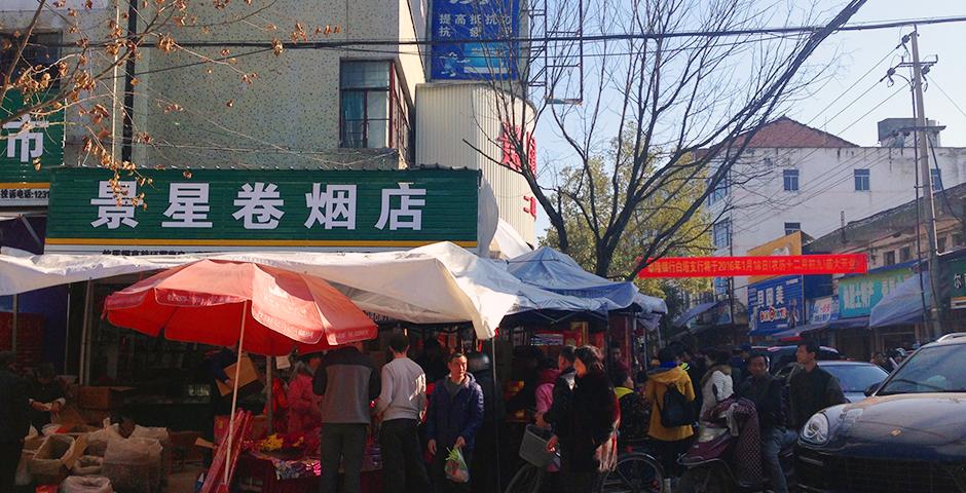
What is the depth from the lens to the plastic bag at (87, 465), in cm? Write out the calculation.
Opposite edges: (71, 467), (102, 467)
Real size parallel to the image plane ≈ 31.9 cm
Size in the image = 102 - 71 = 31 px
Focal length ≈ 870 px
Distance = focal length · real size / size in the image = 870 · 31.9 / 31 = 895.3 cm
